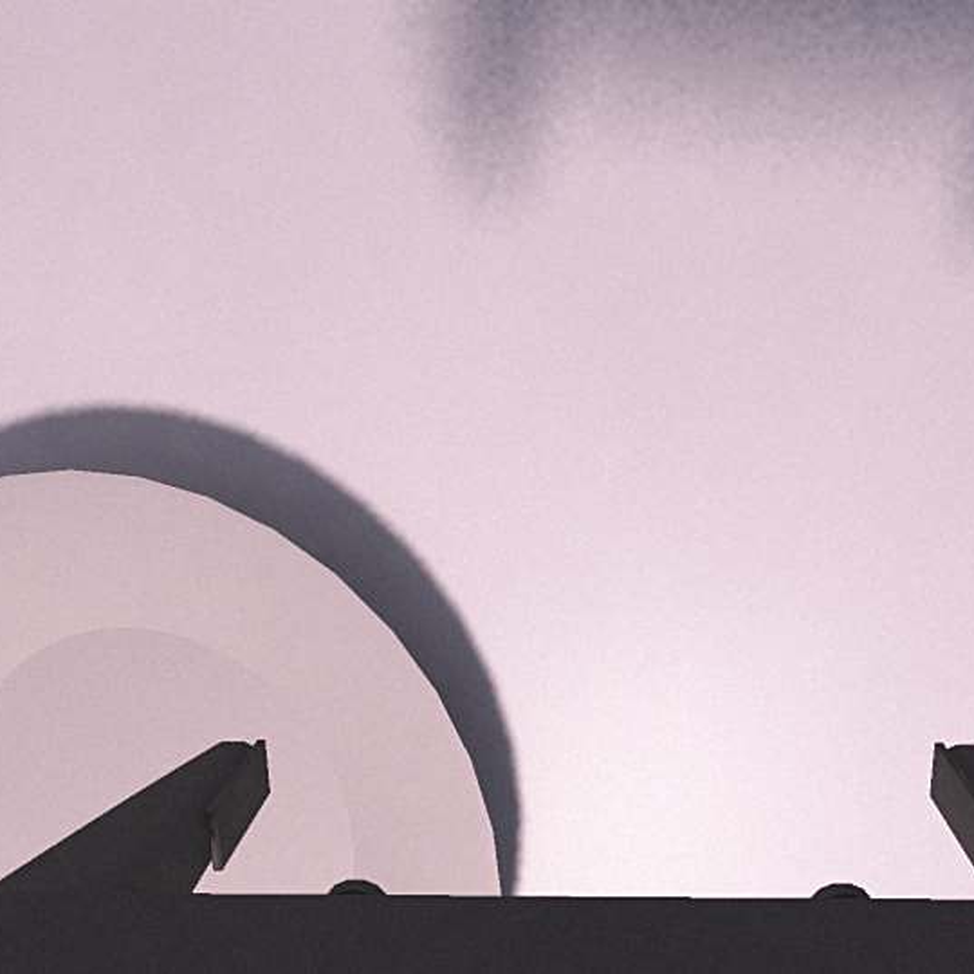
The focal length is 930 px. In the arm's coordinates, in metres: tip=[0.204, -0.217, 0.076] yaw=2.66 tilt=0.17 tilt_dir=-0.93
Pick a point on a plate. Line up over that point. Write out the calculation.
Plate: at (165, 666)
Where the gripper would land: (666, 564)
Error right in the image ≈ -0.130 m
Error up in the image ≈ -0.032 m
Image right, in the arm's axes = (cos(yaw), sin(yaw)) = (cos(2.66), sin(2.66)) = (-0.886, 0.463)
Image up, in the arm's axes = (-sin(yaw), cos(yaw)) = (-0.463, -0.886)
Move = error right · image right + error up · image up = -0.130 · (-0.886, 0.463) + (-0.032) · (-0.463, -0.886) = (0.130, -0.032) m
Goal = tip + move = (0.204, -0.217) + (0.130, -0.032) = (0.334, -0.249) m
Distance to move = √(0.130² + (-0.032)²) = 0.134 m
Lined up before the move (within 0.02 m)? 0.134 ≥ 0.02, so no
